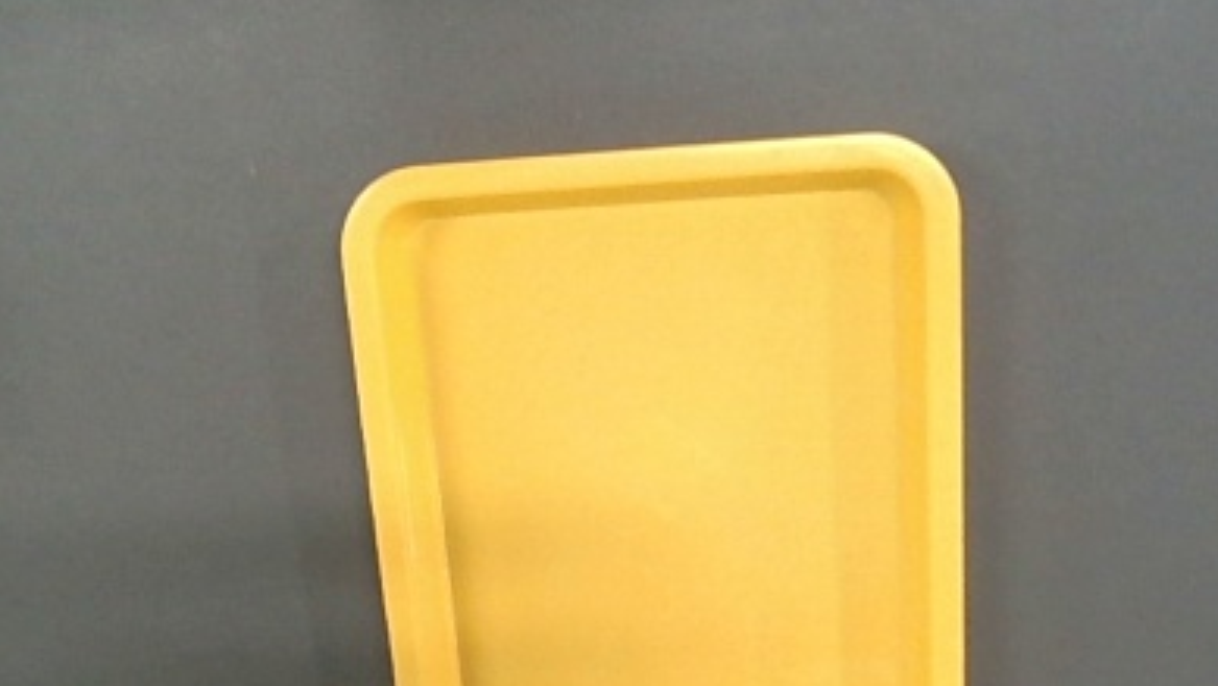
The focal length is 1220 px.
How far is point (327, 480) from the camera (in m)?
0.590
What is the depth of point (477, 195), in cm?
52.6
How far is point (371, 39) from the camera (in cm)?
53.8
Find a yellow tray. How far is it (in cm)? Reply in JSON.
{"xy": [662, 374], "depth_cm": 56.0}
